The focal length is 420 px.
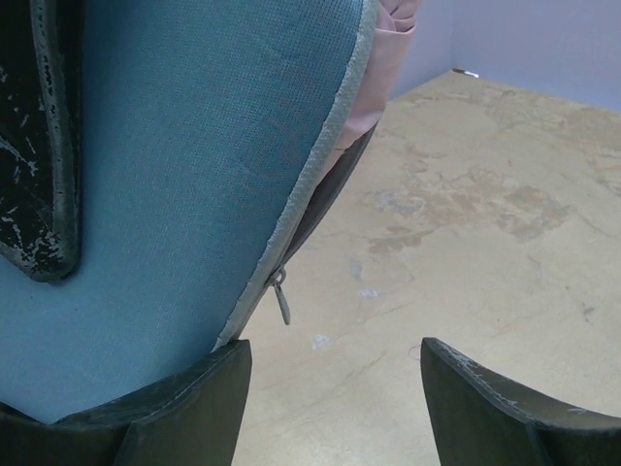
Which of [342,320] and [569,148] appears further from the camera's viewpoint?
[569,148]

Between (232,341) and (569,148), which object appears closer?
(232,341)

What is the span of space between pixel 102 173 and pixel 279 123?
1.92 inches

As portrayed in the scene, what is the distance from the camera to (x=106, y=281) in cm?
12.1

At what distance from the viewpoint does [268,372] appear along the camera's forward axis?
37.5cm

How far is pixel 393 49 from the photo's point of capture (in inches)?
4.10

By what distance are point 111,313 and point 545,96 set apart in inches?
27.54

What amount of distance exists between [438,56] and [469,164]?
13.33 inches

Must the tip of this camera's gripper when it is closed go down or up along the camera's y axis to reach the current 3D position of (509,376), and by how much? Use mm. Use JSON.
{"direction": "down", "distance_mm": 73}

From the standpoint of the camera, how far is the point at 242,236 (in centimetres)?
11.5

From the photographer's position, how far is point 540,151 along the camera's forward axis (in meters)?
0.524

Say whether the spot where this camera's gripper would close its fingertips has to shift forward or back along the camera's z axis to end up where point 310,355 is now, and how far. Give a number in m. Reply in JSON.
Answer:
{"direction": "forward", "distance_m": 0.231}

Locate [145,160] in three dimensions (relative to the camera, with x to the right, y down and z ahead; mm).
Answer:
(-41, -18, 109)

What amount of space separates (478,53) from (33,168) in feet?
2.599

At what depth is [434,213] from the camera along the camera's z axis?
18.99 inches

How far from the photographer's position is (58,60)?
99 mm

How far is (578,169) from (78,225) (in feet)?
1.753

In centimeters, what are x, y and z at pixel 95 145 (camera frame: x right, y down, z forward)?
(-5.4, -2.2, 11.0)

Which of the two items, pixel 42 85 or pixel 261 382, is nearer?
pixel 42 85

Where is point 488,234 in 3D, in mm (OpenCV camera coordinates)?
(190, 2, 436)

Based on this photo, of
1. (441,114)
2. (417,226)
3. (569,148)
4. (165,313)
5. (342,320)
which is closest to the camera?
(165,313)

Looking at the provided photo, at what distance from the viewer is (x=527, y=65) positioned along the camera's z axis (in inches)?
26.11

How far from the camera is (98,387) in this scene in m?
0.124

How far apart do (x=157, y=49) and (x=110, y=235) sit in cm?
5.0

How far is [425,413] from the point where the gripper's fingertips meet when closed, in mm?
210

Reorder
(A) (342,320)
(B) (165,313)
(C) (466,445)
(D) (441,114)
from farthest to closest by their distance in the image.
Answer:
(D) (441,114), (A) (342,320), (B) (165,313), (C) (466,445)

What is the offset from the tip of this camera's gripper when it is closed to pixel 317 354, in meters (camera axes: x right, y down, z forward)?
(-0.001, 0.071, 0.231)
